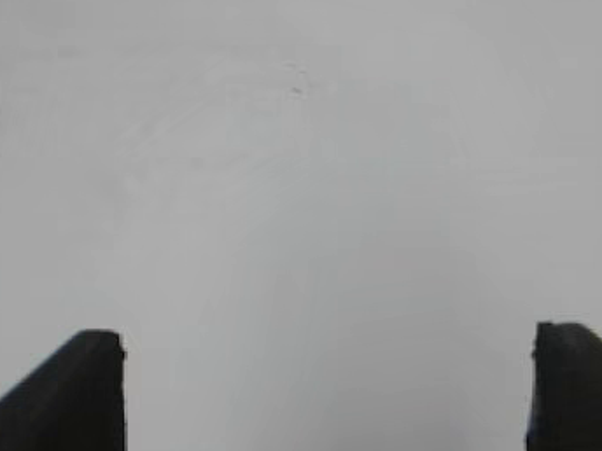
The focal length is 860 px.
(1) Which one's further back, the spot at pixel (x=482, y=121) or the spot at pixel (x=70, y=273)?
Solution: The spot at pixel (x=482, y=121).
(2) In terms of distance to the camera, which is greater: the spot at pixel (x=548, y=399) or the spot at pixel (x=345, y=111)?
Solution: The spot at pixel (x=345, y=111).
(3) Is distance camera to the spot at pixel (x=462, y=170) smaller than 40 in? Reply YES or NO.
Solution: YES.
